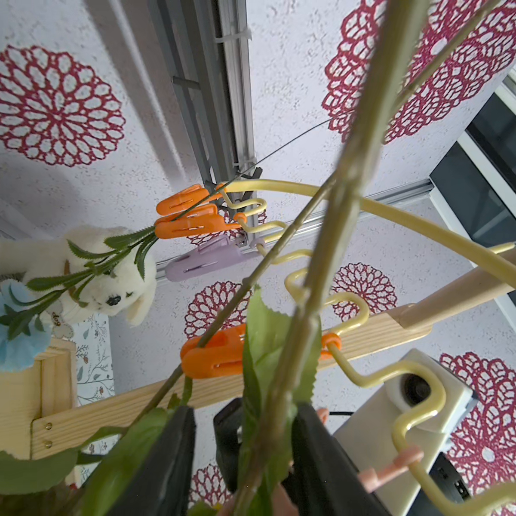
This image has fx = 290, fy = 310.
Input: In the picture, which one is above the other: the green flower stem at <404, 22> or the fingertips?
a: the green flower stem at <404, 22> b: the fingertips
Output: a
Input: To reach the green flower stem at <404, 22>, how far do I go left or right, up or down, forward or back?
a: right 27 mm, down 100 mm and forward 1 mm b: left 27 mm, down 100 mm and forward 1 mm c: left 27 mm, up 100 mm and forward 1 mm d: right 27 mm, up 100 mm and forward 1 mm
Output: d
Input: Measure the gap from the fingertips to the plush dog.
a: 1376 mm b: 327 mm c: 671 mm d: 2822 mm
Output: b
